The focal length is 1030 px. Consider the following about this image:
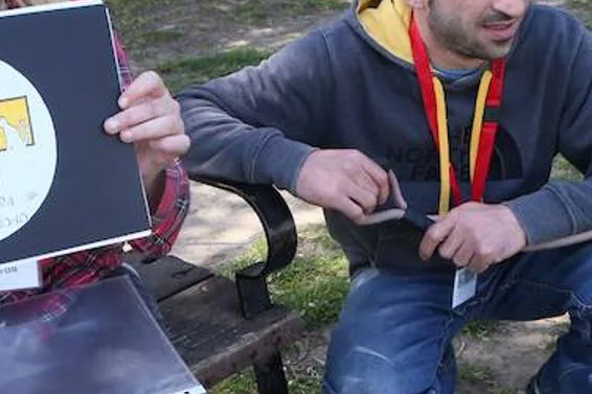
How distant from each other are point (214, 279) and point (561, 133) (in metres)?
0.91

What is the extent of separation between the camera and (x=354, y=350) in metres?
2.52

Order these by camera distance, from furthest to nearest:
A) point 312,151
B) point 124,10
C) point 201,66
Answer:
point 124,10 → point 201,66 → point 312,151

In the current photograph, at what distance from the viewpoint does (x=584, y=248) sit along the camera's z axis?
2.52 m

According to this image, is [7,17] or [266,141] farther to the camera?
[266,141]

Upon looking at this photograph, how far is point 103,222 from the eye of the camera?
5.81 ft

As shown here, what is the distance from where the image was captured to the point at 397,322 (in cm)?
256

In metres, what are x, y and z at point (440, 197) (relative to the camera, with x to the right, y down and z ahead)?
(0.34, 0.00, 2.51)

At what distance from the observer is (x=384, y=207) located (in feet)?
7.87

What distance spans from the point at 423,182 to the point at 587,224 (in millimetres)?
377

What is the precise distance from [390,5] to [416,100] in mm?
239

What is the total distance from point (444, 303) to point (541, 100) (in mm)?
543

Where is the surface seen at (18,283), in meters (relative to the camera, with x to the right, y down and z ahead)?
(-0.49, 0.16, 1.79)

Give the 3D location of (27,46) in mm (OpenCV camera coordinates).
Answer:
(-451, -253, 1686)

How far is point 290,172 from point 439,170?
411 millimetres

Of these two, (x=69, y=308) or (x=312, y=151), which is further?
(x=312, y=151)

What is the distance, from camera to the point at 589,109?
2.51 m

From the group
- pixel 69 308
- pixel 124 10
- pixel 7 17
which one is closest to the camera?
pixel 7 17

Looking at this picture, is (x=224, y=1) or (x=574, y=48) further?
(x=224, y=1)

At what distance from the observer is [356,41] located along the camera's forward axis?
2.51 metres

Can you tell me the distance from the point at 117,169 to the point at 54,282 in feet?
1.23

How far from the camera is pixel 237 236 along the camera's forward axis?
4263 millimetres

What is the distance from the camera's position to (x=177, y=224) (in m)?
2.04
